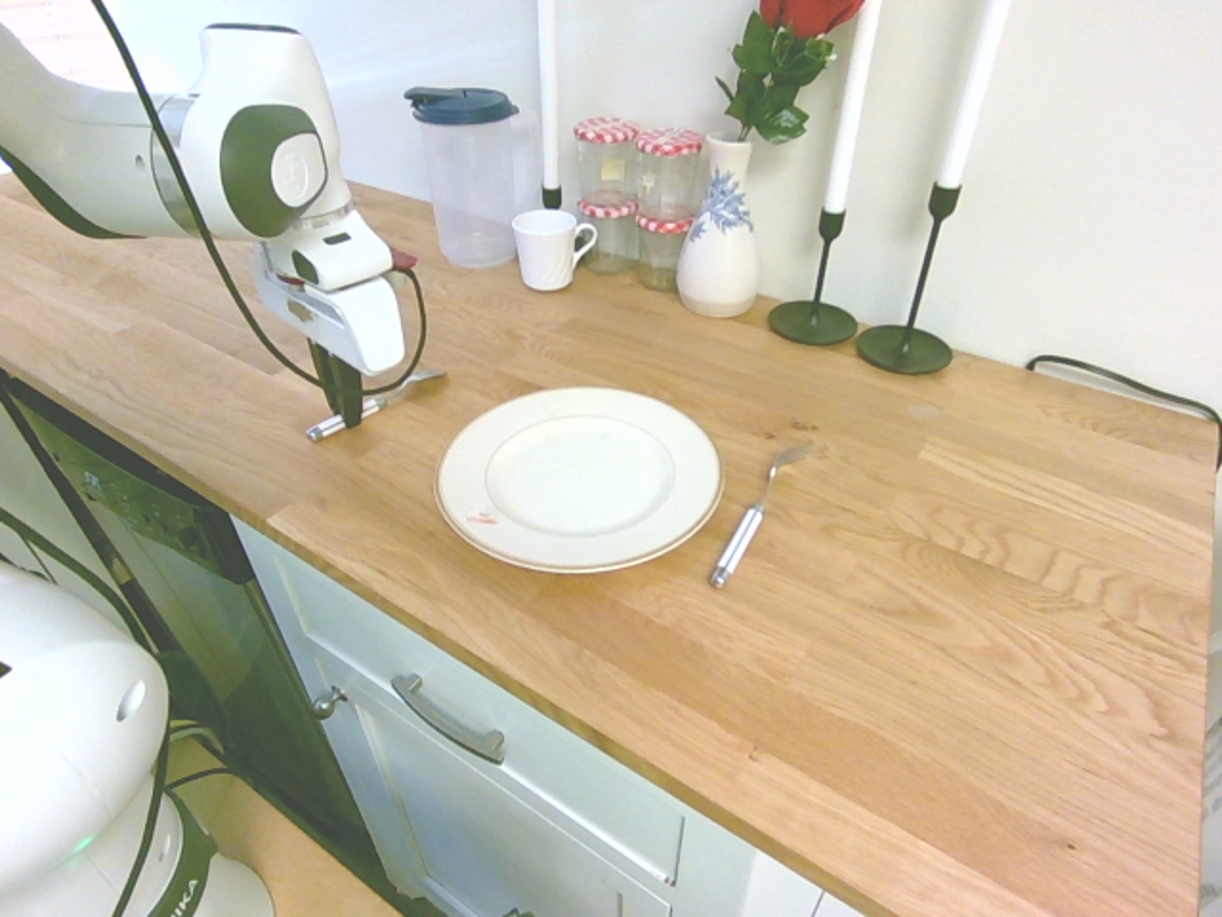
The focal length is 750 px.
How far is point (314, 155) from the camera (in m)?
0.539
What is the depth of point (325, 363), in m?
0.713
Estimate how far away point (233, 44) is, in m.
0.516
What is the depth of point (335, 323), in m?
0.636
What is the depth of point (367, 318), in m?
0.610
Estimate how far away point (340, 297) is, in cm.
59.7
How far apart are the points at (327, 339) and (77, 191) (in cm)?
20.8
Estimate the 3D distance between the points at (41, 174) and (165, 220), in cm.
7.4
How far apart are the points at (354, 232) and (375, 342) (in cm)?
9.2
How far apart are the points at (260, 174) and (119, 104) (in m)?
0.102
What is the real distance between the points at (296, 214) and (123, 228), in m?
0.117
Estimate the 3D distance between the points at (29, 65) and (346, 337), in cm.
25.8
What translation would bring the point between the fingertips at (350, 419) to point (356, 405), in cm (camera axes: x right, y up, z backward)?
1.2, 1.2, 1.9
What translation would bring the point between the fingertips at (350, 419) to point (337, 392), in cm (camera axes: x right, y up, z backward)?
0.0, 2.4, 3.6
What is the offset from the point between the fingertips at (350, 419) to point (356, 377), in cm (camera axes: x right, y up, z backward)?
1.9, 3.8, 4.0
